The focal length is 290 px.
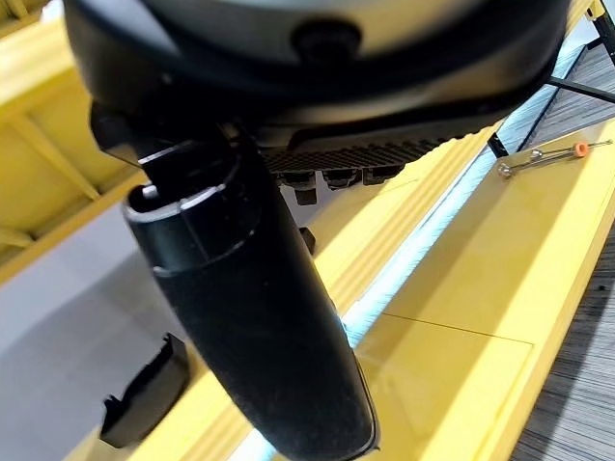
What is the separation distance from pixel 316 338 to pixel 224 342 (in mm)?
23

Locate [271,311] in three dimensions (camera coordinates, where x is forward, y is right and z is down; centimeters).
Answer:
(6.9, -0.8, 1.9)

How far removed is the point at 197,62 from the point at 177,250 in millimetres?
36

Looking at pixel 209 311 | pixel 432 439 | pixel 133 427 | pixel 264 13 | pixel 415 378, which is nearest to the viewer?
pixel 264 13

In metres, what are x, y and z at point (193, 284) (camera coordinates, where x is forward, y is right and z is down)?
(0.064, -0.025, 0.012)

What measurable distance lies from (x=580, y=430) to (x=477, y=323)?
254mm

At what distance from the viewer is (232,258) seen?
6.4 centimetres

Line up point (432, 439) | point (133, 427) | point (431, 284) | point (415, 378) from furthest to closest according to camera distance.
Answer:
point (431, 284) > point (415, 378) > point (432, 439) > point (133, 427)

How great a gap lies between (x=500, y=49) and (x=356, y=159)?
0.124ft

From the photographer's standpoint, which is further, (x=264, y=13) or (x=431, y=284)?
(x=431, y=284)

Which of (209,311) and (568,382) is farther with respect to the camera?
(568,382)

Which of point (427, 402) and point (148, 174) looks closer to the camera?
point (148, 174)

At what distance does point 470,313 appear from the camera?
0.678m

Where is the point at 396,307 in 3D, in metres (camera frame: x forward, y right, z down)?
(0.883, 0.273, 0.235)

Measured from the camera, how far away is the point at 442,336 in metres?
0.681

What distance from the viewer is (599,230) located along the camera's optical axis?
2.130 ft

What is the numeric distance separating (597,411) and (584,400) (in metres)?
0.028

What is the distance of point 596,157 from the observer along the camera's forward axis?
803 millimetres

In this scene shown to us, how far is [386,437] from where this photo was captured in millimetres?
575

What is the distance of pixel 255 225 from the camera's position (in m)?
0.065

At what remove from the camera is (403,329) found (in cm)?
78.6

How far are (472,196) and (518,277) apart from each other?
0.501m

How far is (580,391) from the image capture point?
584 millimetres
